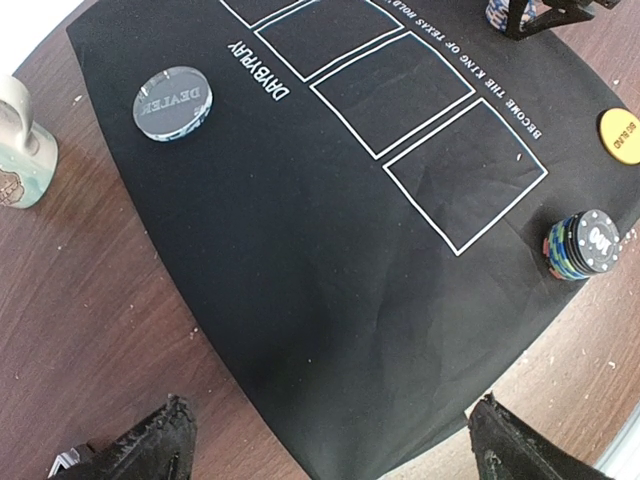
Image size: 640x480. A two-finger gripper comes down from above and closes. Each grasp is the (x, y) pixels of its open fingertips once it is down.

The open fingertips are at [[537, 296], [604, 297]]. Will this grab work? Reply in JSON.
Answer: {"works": false, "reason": "slips"}

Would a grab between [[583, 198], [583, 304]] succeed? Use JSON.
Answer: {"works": true}

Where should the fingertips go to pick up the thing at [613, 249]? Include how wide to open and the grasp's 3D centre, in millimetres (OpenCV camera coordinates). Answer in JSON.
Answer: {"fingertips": [[562, 202], [582, 293]], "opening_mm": 61, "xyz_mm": [159, -2, 180]}

